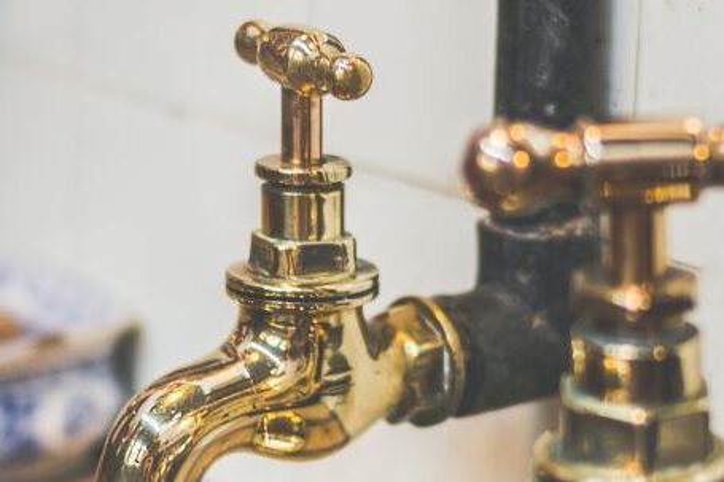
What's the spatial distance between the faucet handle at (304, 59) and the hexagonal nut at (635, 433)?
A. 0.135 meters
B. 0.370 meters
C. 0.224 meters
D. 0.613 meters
A

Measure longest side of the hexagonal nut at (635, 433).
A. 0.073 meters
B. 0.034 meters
B

